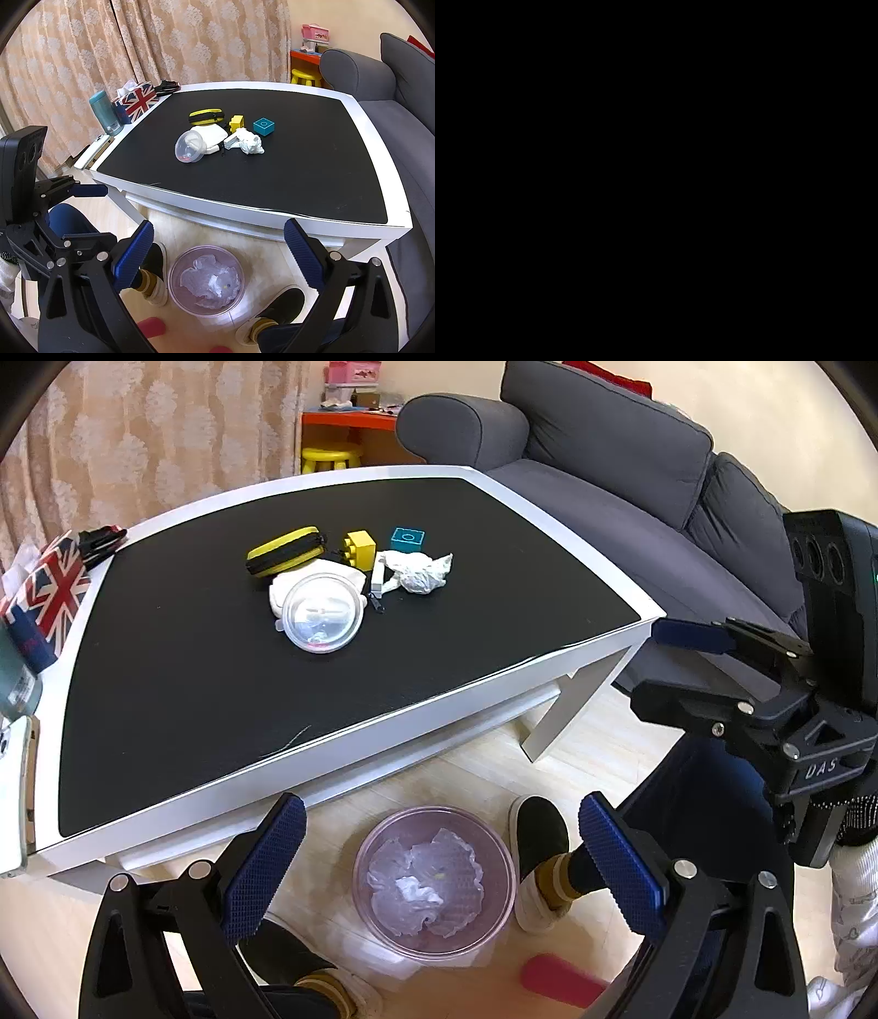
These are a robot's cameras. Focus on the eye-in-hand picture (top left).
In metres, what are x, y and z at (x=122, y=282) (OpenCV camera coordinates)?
(-0.048, 0.054, 0.062)

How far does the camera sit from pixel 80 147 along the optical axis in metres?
1.175

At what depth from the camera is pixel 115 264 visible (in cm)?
6.3

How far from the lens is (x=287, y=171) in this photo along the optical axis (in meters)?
0.260

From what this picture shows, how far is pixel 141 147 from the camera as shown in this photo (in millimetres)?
385

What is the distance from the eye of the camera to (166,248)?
66.5cm

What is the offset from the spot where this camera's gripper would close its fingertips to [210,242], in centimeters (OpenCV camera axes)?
(-2.9, 24.3, 52.8)

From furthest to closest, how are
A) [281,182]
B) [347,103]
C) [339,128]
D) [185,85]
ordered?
[185,85] > [347,103] > [339,128] > [281,182]

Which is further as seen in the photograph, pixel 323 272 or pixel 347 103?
pixel 347 103

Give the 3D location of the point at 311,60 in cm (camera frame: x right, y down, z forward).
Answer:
(69.9, -85.9, 87.6)

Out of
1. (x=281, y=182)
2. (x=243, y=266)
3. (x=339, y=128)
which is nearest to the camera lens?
(x=281, y=182)

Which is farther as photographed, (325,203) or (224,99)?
(224,99)

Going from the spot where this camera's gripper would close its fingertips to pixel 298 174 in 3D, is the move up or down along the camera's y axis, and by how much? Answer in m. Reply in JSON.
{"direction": "up", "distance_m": 0.038}

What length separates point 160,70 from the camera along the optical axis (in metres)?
1.001

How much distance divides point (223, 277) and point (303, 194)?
42.7cm

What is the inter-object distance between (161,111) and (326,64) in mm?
716

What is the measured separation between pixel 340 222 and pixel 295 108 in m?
0.324

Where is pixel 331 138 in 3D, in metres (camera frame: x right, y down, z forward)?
(0.249, -0.082, 0.296)

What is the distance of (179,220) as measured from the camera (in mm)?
751

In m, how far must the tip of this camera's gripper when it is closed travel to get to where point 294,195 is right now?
0.150

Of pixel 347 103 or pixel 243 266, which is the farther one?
pixel 243 266

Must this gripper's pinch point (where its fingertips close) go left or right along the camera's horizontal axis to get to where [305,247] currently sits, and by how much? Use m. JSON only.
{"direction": "right", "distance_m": 0.049}

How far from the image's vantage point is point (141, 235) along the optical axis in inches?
3.59

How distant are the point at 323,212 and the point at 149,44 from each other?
132.7 cm

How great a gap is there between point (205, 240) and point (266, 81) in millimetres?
1349

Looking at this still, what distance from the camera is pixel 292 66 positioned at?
1.205 m

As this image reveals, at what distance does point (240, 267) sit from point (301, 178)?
282mm
